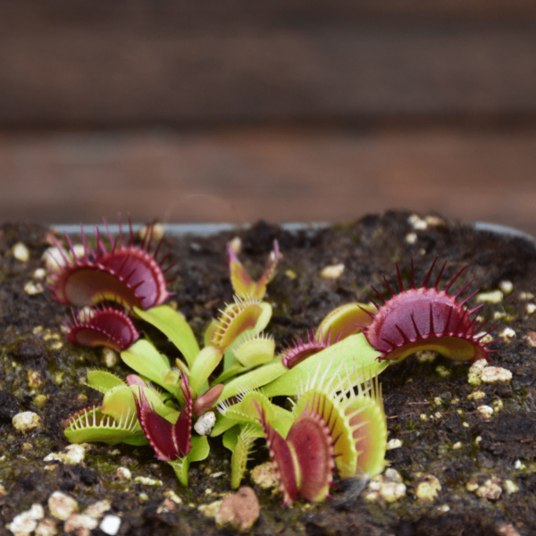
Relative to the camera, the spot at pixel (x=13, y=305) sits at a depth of 9 in.
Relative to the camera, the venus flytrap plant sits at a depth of 7 in.
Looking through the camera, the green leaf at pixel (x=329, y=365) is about 7 in away.
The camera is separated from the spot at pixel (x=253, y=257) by 10 in.
